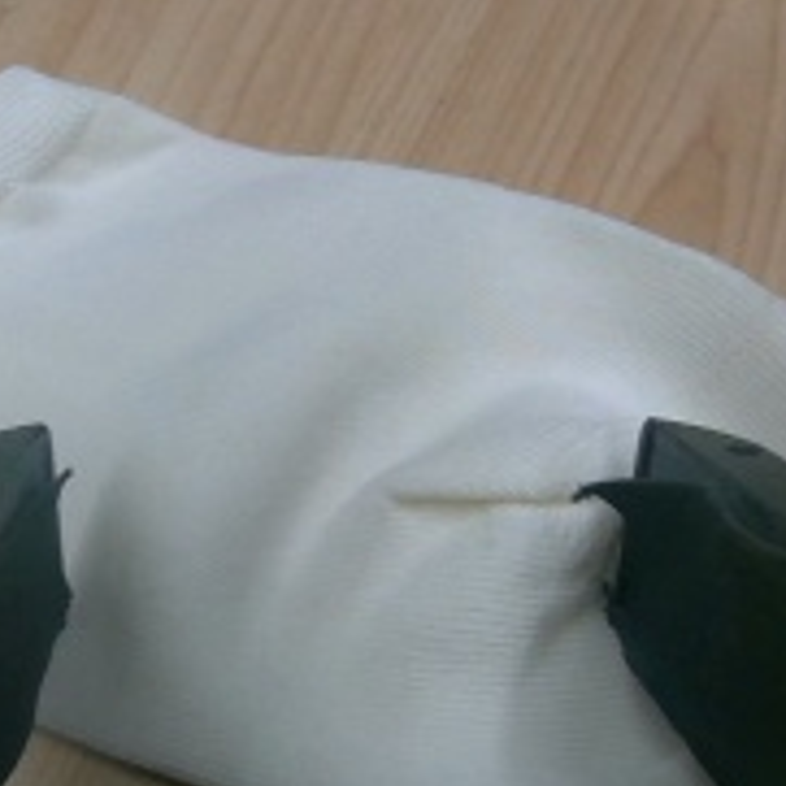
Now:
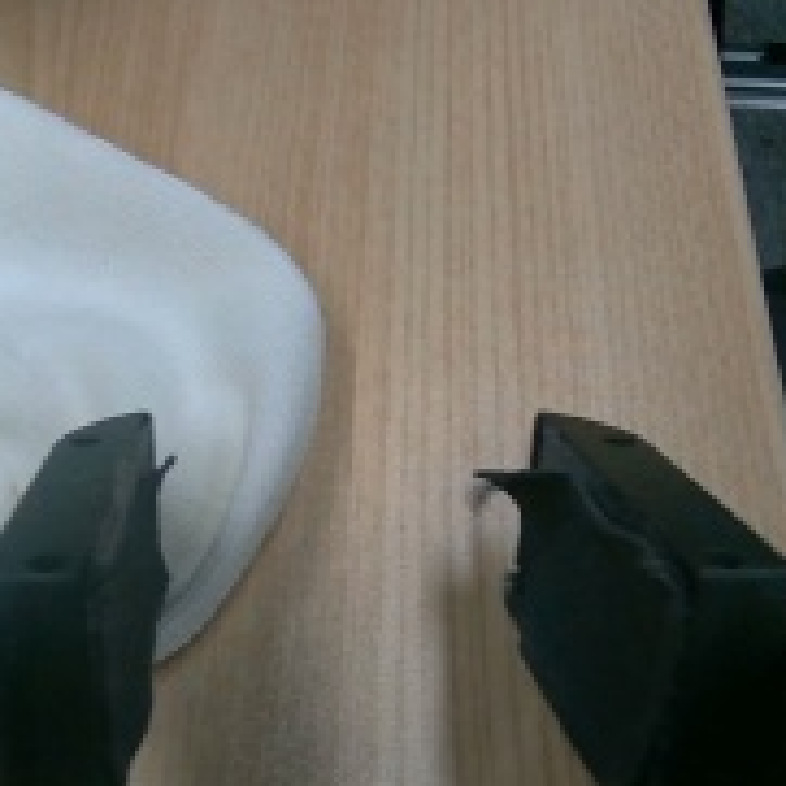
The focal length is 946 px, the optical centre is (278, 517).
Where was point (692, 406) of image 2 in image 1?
out of view
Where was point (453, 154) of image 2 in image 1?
out of view
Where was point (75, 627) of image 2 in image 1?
on the gripper
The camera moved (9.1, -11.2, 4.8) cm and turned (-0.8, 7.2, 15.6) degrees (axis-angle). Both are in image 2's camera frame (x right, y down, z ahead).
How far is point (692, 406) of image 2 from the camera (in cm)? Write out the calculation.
Match in image 1: out of view, so can't triangulate
Estimated depth ≈ 12.1 cm
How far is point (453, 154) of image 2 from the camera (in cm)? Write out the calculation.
Match in image 1: out of view, so can't triangulate
Estimated depth ≈ 14.0 cm
